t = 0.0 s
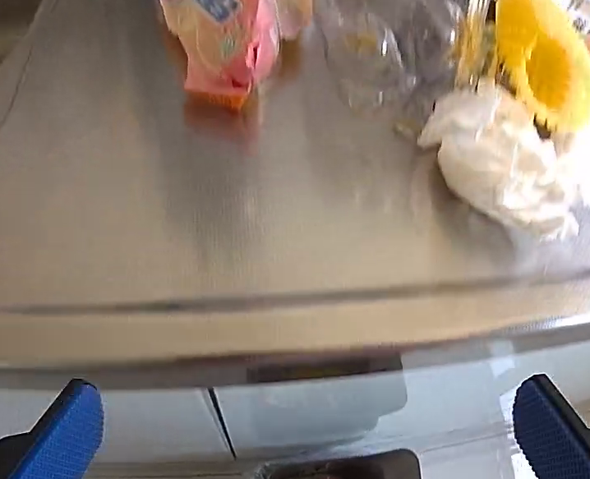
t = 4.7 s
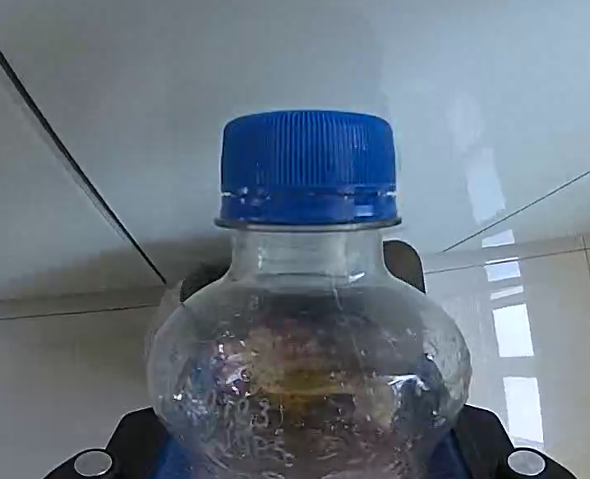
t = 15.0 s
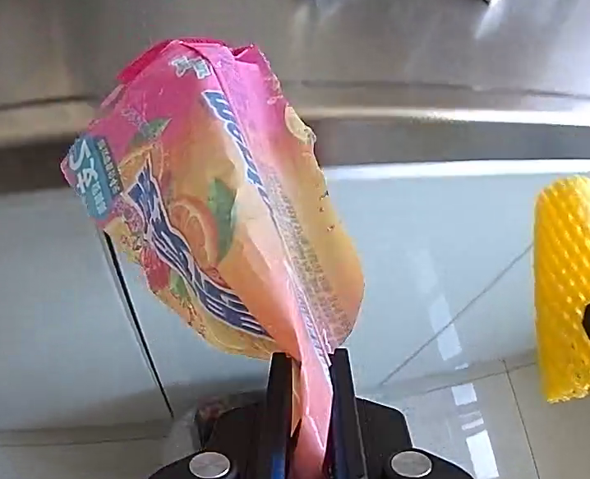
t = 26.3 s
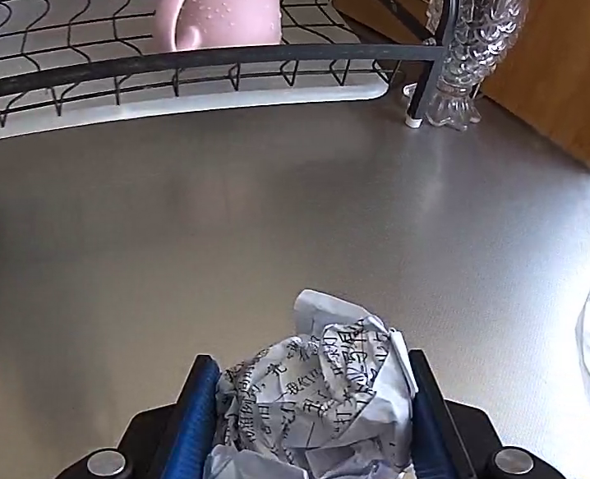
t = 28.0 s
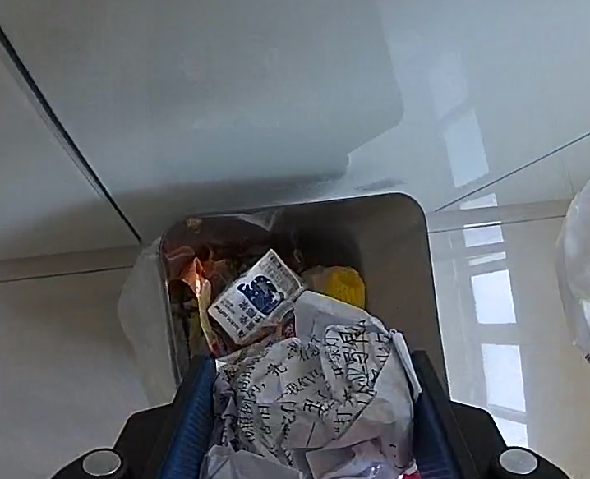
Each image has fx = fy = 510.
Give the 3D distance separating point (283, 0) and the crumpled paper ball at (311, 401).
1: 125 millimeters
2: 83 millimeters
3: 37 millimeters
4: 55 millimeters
1

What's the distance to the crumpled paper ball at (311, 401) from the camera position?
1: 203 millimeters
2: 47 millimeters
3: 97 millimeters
3

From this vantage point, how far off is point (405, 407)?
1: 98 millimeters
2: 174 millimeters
1

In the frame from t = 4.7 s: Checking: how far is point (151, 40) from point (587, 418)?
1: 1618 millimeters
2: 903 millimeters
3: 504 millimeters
2

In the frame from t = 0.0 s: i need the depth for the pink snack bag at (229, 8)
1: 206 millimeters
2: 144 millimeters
1

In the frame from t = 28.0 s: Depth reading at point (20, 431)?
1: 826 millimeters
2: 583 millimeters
2

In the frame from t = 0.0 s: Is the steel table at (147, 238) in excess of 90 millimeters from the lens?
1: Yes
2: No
1

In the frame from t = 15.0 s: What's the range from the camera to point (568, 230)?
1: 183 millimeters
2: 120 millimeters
1

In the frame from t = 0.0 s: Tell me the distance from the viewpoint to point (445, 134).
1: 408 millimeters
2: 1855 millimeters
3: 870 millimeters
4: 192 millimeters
4

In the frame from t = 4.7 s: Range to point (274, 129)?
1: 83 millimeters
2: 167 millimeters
1

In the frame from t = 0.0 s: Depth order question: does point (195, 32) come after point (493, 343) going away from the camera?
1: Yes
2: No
1

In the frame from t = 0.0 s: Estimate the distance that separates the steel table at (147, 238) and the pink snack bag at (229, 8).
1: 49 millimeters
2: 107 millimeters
2

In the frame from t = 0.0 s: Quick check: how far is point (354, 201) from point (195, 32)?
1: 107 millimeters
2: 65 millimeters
1

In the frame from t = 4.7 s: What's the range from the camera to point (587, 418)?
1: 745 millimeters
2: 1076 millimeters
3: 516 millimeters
1

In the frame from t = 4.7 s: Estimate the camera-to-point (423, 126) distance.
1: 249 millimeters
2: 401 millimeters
1

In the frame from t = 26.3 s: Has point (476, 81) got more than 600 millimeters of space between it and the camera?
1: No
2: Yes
1

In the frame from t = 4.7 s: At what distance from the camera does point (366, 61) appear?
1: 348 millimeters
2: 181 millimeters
2

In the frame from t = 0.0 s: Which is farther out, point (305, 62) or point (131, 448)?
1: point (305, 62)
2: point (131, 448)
2

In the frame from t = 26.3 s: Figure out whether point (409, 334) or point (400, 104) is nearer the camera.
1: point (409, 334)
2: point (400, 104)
1

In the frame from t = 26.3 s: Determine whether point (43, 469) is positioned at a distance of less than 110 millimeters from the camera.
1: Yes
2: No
2

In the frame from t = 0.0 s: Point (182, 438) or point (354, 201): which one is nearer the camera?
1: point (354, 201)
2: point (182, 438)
1

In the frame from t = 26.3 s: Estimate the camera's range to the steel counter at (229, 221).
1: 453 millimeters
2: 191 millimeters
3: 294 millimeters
3

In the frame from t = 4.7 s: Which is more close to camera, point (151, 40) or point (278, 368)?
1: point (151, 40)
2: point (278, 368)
2

